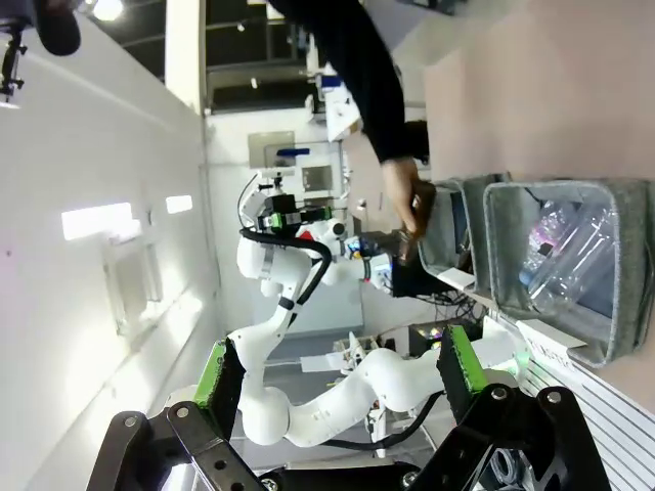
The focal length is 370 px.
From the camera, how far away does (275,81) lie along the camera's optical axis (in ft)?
17.545

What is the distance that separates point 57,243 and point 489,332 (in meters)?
2.191

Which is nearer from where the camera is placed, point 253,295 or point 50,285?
point 50,285

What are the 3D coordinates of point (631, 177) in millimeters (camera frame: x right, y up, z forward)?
(389, 96, 357)

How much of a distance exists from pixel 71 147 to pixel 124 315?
1.290 metres

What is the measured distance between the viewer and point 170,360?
327.5cm

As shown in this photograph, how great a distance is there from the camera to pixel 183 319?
151.32 inches

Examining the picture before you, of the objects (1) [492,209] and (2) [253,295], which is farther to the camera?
(2) [253,295]

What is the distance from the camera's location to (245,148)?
549.9 cm

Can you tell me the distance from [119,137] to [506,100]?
2970mm

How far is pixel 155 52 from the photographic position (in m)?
4.219

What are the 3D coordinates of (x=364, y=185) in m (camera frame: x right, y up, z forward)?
(0.225, 0.408, 2.250)

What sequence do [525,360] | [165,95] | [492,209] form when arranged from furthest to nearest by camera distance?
[165,95] → [525,360] → [492,209]

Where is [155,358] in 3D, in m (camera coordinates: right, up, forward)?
(-1.511, -0.928, 2.935)

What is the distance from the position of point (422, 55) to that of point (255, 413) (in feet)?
9.644

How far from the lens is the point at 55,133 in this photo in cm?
174.3

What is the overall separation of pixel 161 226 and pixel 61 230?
1.707 metres

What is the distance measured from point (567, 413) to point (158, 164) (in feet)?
13.113

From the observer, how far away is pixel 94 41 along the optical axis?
2.057m

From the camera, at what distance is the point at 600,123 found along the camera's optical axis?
396mm

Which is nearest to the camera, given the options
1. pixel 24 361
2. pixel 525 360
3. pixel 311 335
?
pixel 525 360

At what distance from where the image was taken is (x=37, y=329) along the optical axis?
1.473 metres

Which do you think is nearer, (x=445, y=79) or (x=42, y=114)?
(x=445, y=79)
